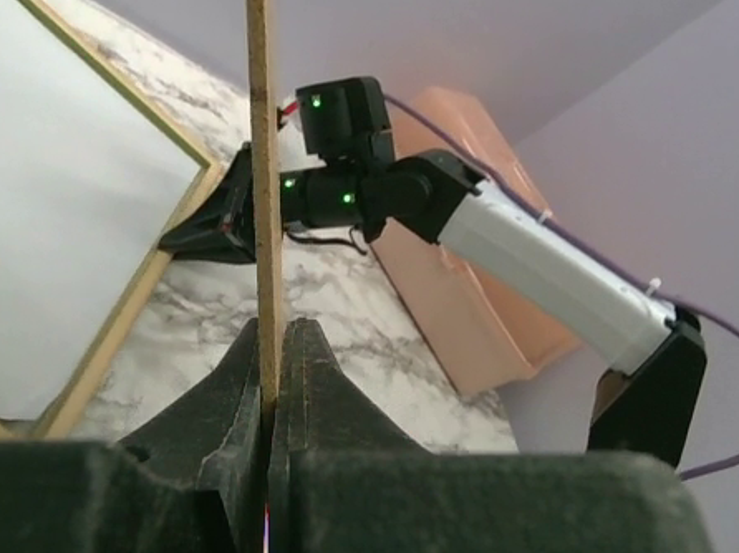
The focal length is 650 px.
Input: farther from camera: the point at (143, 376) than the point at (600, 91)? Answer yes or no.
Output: no
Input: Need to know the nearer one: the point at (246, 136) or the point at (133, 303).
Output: the point at (133, 303)
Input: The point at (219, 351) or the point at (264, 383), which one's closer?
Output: the point at (264, 383)
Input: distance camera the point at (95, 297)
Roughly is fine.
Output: approx. 55 cm
